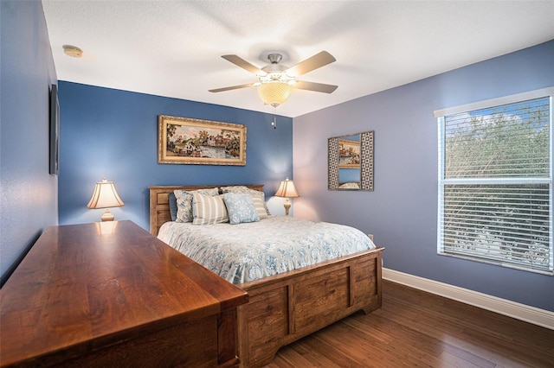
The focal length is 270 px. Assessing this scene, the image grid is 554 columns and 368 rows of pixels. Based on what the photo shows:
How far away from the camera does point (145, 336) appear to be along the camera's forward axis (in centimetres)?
58

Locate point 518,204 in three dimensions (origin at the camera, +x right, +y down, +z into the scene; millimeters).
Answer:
(2252, 189, 2549)

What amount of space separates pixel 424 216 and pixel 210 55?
292cm

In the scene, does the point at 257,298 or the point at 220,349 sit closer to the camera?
the point at 220,349

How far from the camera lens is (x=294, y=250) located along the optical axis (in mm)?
2236

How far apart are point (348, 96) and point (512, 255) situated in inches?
103

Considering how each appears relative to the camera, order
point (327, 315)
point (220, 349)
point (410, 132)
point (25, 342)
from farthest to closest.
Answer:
1. point (410, 132)
2. point (327, 315)
3. point (220, 349)
4. point (25, 342)

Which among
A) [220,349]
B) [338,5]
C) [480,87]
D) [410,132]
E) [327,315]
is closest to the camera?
[220,349]

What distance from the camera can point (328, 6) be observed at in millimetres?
1873

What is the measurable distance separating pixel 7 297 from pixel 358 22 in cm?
240

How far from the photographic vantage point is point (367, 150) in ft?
12.6

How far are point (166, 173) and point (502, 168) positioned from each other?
3.94 m

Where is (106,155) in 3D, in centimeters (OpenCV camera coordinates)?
(-215, -35, 346)

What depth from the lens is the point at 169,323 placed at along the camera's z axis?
0.59 metres

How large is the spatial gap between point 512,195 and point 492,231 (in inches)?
15.7

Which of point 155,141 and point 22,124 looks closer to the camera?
point 22,124

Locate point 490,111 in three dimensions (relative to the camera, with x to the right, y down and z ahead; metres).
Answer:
(2.13, -0.72, 2.73)

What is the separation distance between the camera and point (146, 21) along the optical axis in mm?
2047

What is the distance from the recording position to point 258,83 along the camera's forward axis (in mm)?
2662

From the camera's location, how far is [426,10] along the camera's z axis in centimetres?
193

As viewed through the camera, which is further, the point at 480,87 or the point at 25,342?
the point at 480,87

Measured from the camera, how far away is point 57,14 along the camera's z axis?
1943mm

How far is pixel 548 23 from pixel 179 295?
3.13m
